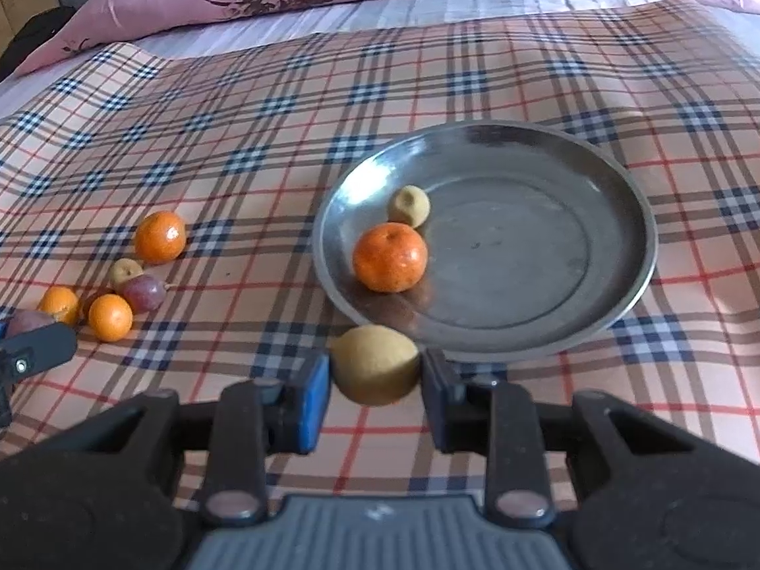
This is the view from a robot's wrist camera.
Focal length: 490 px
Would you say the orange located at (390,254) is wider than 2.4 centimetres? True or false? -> true
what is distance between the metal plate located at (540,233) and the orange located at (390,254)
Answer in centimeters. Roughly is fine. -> 11
